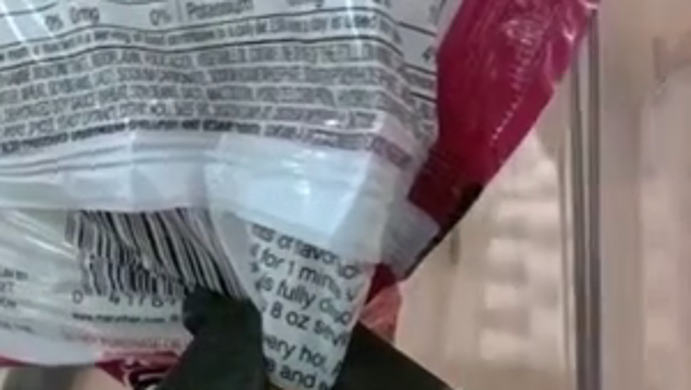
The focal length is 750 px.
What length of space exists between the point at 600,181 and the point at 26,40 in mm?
206

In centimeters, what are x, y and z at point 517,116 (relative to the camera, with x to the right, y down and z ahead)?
(2.1, -1.0, 10.2)

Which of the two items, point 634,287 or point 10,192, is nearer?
point 10,192

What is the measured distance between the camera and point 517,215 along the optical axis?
26.7 centimetres

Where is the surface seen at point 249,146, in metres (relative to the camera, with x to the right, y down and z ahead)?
(-0.013, -0.006, 0.095)

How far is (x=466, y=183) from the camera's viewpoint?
10.4 cm

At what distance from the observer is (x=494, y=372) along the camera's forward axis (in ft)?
0.817

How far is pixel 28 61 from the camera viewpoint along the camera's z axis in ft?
0.344

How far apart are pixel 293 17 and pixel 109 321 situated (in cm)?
5.2

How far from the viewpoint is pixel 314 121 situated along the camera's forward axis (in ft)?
0.305

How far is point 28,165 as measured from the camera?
106mm

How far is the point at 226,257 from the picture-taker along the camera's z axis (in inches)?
3.82

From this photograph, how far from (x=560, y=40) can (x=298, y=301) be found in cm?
4.8

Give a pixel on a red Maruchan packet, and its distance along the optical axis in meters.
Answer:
(185, 54), 0.099 meters

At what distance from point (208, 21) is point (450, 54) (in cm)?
3.2

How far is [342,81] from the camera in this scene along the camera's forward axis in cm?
9.2
